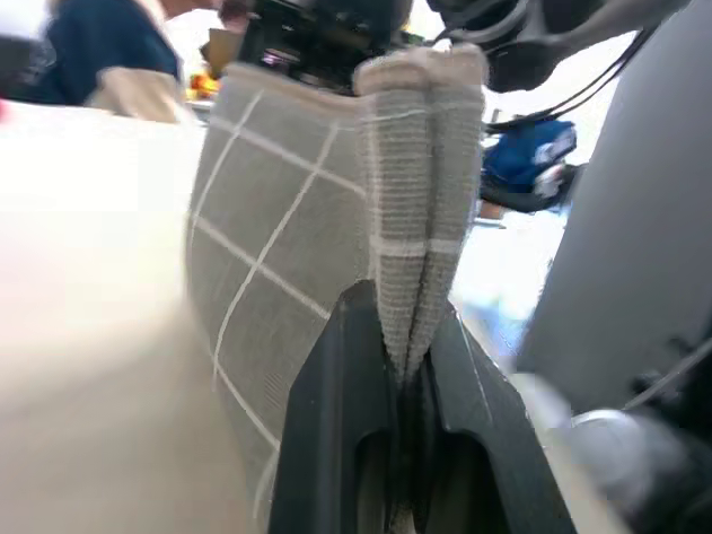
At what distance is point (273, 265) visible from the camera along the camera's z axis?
14.6cm

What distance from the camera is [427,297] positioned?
6.6 centimetres

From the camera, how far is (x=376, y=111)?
64 mm

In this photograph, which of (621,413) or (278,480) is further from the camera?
(621,413)

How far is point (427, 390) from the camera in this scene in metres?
0.06

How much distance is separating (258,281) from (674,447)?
384mm

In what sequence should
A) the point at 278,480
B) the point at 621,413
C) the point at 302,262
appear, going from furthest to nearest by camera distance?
the point at 621,413 > the point at 302,262 > the point at 278,480

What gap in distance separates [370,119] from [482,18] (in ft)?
0.79

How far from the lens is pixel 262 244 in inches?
6.06

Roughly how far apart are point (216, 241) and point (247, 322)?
4.5cm

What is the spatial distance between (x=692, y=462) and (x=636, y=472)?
1.84 inches

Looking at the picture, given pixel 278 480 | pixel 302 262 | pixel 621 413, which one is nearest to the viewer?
pixel 278 480

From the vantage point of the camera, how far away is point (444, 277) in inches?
2.59

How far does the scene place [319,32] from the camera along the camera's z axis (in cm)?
19.3

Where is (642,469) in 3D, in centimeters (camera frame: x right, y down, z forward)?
(22.5, 15.9, 34.5)

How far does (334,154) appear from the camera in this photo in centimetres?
13.5

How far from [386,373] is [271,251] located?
0.10 metres

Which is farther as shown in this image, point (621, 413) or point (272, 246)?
point (621, 413)

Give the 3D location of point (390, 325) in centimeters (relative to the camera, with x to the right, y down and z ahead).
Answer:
(0.5, 0.9, 6.6)

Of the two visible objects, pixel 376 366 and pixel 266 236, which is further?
pixel 266 236

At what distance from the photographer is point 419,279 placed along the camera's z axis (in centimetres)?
6.5

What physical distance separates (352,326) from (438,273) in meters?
0.01

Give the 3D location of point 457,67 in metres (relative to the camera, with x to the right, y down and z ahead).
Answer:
(0.015, -0.030, 0.066)
